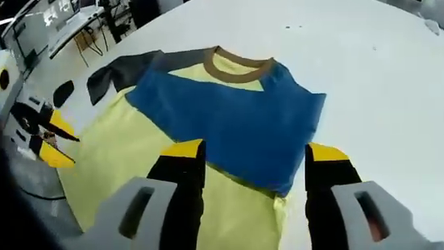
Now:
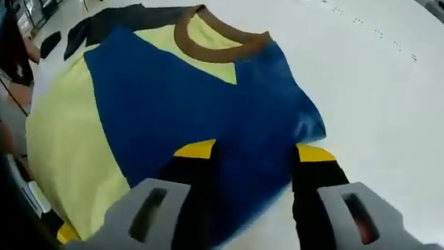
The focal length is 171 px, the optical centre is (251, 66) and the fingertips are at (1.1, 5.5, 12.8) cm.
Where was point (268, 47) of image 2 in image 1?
[276, 67]
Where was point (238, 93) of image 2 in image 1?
[267, 99]
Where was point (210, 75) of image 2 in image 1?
[246, 90]
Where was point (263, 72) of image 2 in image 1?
[280, 83]
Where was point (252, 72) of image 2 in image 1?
[273, 84]
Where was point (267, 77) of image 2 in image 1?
[282, 83]
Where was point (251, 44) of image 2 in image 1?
[264, 67]
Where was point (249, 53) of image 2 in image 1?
[265, 72]
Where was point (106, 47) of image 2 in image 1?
[148, 87]
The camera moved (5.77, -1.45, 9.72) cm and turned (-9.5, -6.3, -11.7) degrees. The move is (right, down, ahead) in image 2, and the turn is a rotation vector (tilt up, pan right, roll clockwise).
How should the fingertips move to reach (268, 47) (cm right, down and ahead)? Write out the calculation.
Match in image 1: (276, 67)
Lens distortion: small
Corrected for the turn = (276, 67) rotated by (9.5, 6.3, 11.7) degrees = (298, 46)
Shift in x = 298 - 268 = 30 px
Pixels from centre = 298 - 251 = 47 px
Depth = (focal length * move right - pixels from centre * move ahead) / shift = (171 * 5.77 - 47 * 9.72) / 30 = (986.67 - 456.84) / 30 = 529.83 / 30 = 17.7 cm
Right of the camera = (x - centre x) * depth / focal length = (268 - 251) * 17.7 / 171 = 1.8 cm
Down from the camera = (y - centre y) * depth / focal length = (47 - 66) * 17.7 / 171 = -2.0 cm
From the fingertips = (right, down, depth) - fingertips = (1.8, -2.0, 17.7) - (1.1, 5.5, 12.8) = (0.7, -7.5, 4.9) cm
If I closed now, would that point be between the fingertips? no
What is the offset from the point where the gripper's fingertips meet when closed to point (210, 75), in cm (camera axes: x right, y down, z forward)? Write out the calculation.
Match in image 1: (246, 90)
Lens distortion: small
Corrected for the turn = (246, 90) rotated by (9.5, 6.3, 11.7) degrees = (263, 62)
Shift in x = 263 - 210 = 53 px
Pixels from centre = 263 - 251 = 12 px
Depth = (focal length * move right - pixels from centre * move ahead) / shift = (171 * 5.77 - 12 * 9.72) / 53 = (986.67 - 116.64) / 53 = 870.03 / 53 = 16.4 cm
Right of the camera = (x - centre x) * depth / focal length = (210 - 251) * 16.4 / 171 = -3.9 cm
Down from the camera = (y - centre y) * depth / focal length = (75 - 66) * 16.4 / 171 = 0.9 cm
From the fingertips = (right, down, depth) - fingertips = (-3.9, 0.9, 16.4) - (1.1, 5.5, 12.8) = (-5.0, -4.6, 3.6) cm
If I closed now, would that point be between the fingertips? no
